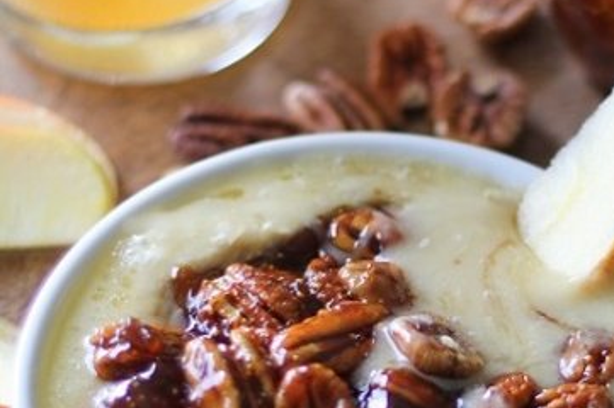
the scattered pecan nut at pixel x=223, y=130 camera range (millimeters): 579
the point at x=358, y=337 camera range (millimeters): 493
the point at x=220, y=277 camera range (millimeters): 506
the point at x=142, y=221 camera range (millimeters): 516
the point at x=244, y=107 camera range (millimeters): 597
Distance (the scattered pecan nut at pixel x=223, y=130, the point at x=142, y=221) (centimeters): 7
